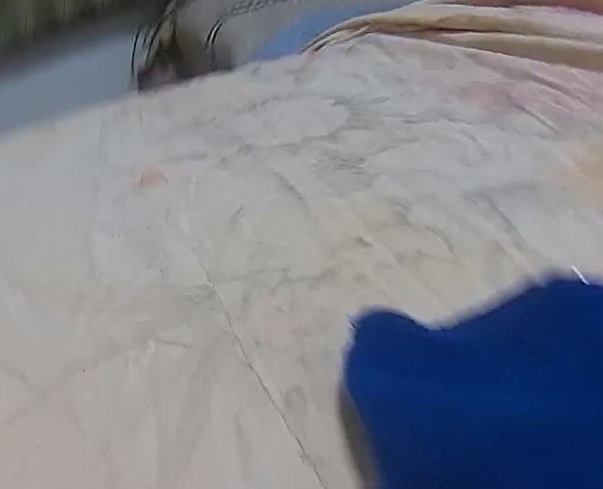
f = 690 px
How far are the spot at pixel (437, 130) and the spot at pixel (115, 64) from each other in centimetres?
108.6

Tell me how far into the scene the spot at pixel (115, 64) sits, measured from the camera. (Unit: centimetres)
135.7

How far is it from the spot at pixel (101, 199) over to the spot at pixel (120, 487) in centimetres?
24.5

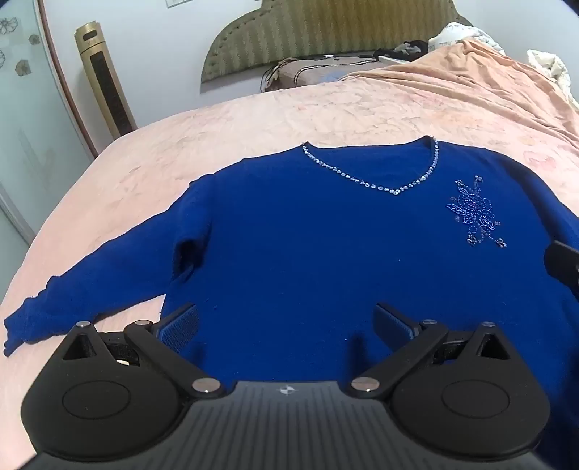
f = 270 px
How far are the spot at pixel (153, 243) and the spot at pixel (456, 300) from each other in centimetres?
28.0

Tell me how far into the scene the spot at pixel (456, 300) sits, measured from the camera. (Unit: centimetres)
17.0

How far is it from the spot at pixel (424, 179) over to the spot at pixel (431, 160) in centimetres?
5.3

